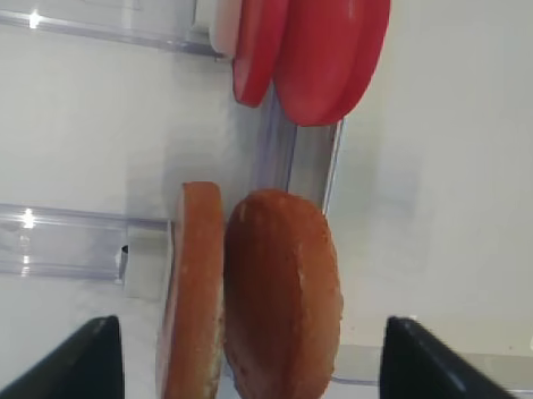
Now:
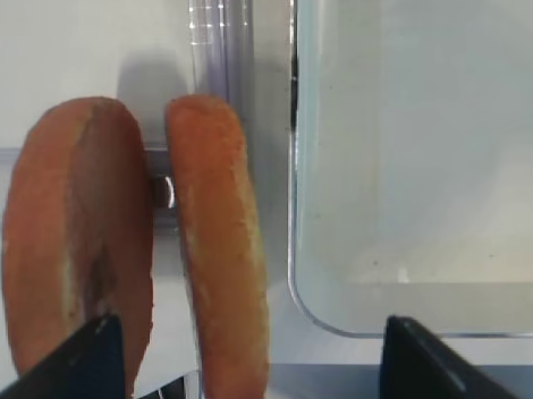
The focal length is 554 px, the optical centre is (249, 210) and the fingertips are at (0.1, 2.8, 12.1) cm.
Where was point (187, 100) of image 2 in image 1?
[279, 191]
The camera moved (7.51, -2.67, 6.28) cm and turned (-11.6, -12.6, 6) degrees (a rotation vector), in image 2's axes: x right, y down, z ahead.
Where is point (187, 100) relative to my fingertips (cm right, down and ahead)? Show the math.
Same point in image 1: (279, 191)
Lens distortion: small
Without the rotation = (279, 191) rotated by (11.6, 12.6, -6) degrees = (399, 63)
Parallax in x = 399 - 187 = 212 px
Pixels from centre = 399 - 249 = 150 px
Depth = (focal length · move right - pixels from centre · move ahead) / parallax = (554 · 7.51 - 150 · 6.28) / 212 = (4160.54 - 942) / 212 = 3218.54 / 212 = 15.2 cm
Right of the camera = (x - centre x) · depth / focal length = (187 - 249) · 15.2 / 554 = -1.7 cm
Down from the camera = (y - centre y) · depth / focal length = (100 - 210) · 15.2 / 554 = -3.0 cm
From the fingertips = (right, down, depth) - fingertips = (-1.7, -3.0, 15.2) - (0.1, 2.8, 12.1) = (-1.8, -5.8, 3.1) cm
Between the fingers? no
